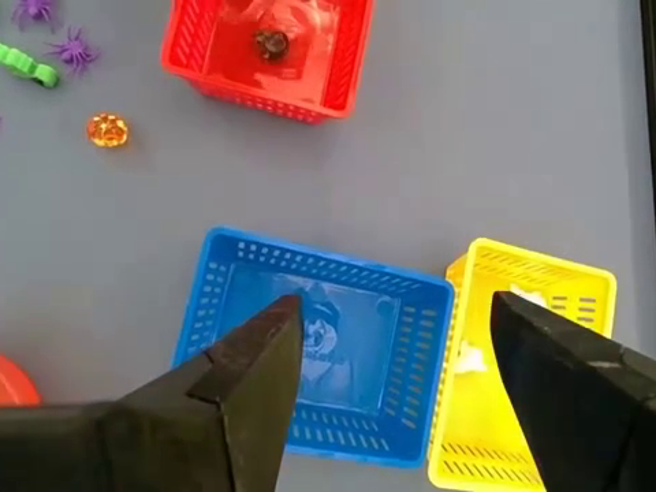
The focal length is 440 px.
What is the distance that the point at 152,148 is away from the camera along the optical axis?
302mm

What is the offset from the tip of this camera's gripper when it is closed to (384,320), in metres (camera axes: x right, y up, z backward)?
(0.024, -0.036, -0.209)

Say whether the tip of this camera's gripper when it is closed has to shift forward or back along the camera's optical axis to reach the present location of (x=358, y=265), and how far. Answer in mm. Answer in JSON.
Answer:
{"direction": "forward", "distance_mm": 154}

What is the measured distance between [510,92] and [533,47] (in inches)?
1.94

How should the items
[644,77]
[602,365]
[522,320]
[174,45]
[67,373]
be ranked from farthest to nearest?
1. [644,77]
2. [67,373]
3. [174,45]
4. [522,320]
5. [602,365]

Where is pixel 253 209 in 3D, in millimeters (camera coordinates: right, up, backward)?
(-51, 25, -310)

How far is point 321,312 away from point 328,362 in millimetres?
35

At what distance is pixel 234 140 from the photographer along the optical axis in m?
0.31

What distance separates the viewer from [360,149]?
0.33 m

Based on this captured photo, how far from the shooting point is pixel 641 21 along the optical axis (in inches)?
15.28

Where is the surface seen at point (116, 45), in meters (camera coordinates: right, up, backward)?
(-0.141, 0.135, -0.303)

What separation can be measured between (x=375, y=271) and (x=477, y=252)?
0.07 meters

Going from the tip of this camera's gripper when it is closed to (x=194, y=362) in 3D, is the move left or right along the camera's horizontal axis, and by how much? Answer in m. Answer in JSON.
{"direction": "left", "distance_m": 0.038}

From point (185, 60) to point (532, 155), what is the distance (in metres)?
0.27

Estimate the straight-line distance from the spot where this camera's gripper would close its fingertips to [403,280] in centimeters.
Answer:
16.7

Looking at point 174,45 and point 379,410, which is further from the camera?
point 379,410

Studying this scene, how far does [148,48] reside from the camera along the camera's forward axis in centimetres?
30.7

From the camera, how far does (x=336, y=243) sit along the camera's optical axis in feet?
1.04

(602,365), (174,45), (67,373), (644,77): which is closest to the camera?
(602,365)

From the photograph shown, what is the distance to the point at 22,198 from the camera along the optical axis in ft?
0.94

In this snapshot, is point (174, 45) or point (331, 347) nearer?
point (174, 45)

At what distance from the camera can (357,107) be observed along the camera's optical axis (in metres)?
0.33

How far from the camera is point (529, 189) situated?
0.35 metres

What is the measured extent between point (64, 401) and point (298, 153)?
217mm

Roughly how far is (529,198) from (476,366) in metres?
0.14

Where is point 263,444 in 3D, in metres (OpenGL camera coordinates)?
(-0.011, -0.034, -0.076)

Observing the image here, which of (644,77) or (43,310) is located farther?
(644,77)
